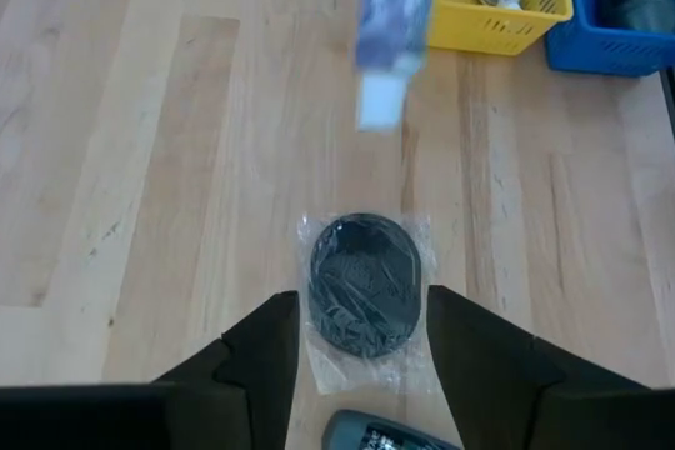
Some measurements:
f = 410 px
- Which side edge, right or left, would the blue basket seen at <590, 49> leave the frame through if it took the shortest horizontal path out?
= right
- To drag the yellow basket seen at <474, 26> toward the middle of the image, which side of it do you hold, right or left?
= left
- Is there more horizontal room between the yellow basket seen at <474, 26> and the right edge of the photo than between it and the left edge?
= no
